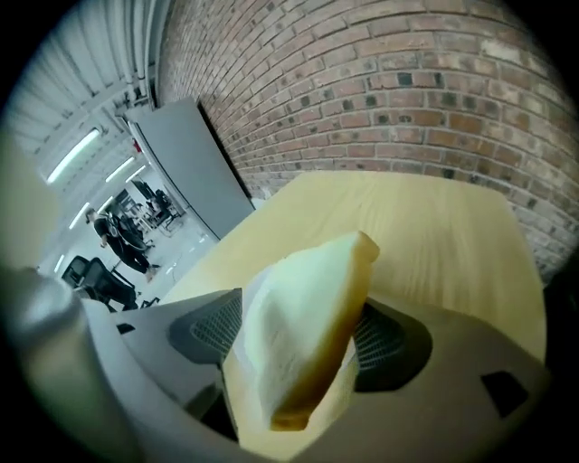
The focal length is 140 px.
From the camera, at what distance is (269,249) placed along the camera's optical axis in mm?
262

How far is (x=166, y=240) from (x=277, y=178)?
3.73 metres

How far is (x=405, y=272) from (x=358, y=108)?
1.790ft

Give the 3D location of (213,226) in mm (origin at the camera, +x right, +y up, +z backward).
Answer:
(-789, 17, -1297)

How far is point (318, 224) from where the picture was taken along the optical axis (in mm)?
265

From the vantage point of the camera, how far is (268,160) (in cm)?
91.4

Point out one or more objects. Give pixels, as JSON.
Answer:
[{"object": "red brick wall", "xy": [408, 81]}]

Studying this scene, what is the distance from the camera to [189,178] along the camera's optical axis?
3.283ft

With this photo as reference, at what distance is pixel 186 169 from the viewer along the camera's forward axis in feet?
3.15

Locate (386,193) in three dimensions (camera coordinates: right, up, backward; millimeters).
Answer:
(209, 75, -261)

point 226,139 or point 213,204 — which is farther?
point 213,204

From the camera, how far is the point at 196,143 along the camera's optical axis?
37.30 inches

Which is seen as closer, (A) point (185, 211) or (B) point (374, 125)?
(B) point (374, 125)

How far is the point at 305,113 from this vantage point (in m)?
0.51

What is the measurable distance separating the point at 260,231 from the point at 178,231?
12.841 feet

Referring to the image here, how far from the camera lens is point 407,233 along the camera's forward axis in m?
0.18

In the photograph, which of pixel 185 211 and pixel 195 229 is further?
pixel 195 229

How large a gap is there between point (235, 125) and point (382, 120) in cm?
95.9
